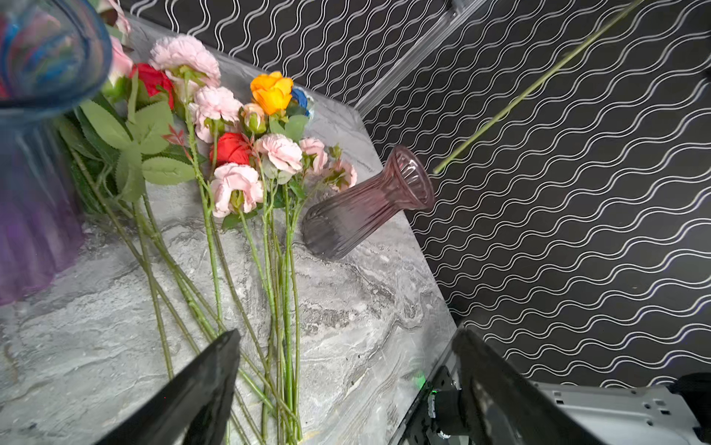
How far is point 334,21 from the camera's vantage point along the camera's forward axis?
58.5 cm

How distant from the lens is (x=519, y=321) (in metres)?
0.635

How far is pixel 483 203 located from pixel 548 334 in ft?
1.070

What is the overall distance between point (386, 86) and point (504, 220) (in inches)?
20.64

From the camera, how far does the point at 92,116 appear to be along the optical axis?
237mm

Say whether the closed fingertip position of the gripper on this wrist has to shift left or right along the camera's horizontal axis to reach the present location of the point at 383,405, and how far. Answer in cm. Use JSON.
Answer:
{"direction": "right", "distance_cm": 5.7}

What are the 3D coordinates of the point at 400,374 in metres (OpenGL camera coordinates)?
(0.095, -0.290, -0.466)

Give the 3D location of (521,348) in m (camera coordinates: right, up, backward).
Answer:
(0.439, -0.334, -0.634)

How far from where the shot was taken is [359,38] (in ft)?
2.140

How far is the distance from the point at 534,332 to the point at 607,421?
0.309m

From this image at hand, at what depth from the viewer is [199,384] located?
0.226 feet

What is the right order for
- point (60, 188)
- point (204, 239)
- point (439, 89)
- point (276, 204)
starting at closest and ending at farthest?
point (60, 188) < point (204, 239) < point (276, 204) < point (439, 89)

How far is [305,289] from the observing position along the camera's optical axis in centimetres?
39.8

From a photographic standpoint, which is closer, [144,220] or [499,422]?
[499,422]

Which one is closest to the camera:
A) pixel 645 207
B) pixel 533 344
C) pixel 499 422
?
pixel 499 422

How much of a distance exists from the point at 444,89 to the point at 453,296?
57.4 centimetres

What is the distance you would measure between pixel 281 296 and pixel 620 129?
718 mm

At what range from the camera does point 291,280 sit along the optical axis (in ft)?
1.252

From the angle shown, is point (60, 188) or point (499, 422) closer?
point (499, 422)

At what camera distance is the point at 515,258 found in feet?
2.082

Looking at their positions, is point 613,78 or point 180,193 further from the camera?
point 613,78

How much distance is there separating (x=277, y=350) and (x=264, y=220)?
0.527ft

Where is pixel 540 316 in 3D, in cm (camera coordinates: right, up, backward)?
(46.4, -24.5, -60.5)

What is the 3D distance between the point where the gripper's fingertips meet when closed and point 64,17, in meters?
0.184

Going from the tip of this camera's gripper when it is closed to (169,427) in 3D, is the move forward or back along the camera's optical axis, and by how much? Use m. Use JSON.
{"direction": "back", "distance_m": 0.037}

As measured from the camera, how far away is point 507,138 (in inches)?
25.08

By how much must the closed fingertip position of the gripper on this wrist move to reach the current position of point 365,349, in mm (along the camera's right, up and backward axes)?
(28, -178, -339)
